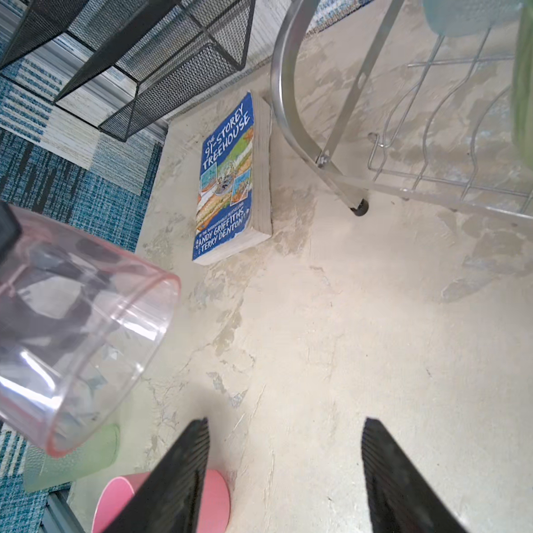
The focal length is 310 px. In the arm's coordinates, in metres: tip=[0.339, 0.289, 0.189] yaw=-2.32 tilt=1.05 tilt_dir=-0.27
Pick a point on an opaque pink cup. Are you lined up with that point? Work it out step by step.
Opaque pink cup: at (122, 487)
Going straight down, the gripper lands at: (433, 421)
Offset right in the picture ≈ -0.254 m
Offset up in the picture ≈ -0.052 m
Picture right, in the arm's axes = (cos(yaw), sin(yaw)) = (cos(-2.32), sin(-2.32)) = (-0.681, -0.732)
Picture up, in the arm's axes = (-sin(yaw), cos(yaw)) = (0.732, -0.681)
Move = offset right × picture right + offset up × picture up = -0.254 × (-0.681, -0.732) + (-0.052) × (0.732, -0.681) = (0.135, 0.221) m
Goal = tip + move = (0.339, 0.289) + (0.135, 0.221) = (0.474, 0.510) m
Distance to move = √(0.135² + 0.221²) = 0.259 m
Lined up (within 0.02 m)? 0.259 ≥ 0.02, so no
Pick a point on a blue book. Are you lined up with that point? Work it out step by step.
Blue book: at (233, 205)
Going straight down, the gripper lands at: (433, 421)
Offset right in the picture ≈ -0.184 m
Offset up in the picture ≈ 0.229 m
Picture right, in the arm's axes = (cos(yaw), sin(yaw)) = (cos(-2.32), sin(-2.32)) = (-0.681, -0.732)
Picture up, in the arm's axes = (-sin(yaw), cos(yaw)) = (0.732, -0.681)
Move = offset right × picture right + offset up × picture up = -0.184 × (-0.681, -0.732) + 0.229 × (0.732, -0.681) = (0.293, -0.021) m
Goal = tip + move = (0.339, 0.289) + (0.293, -0.021) = (0.632, 0.268) m
Distance to move = √(0.293² + (-0.021)²) = 0.294 m
Lined up (within 0.02 m)? 0.294 ≥ 0.02, so no
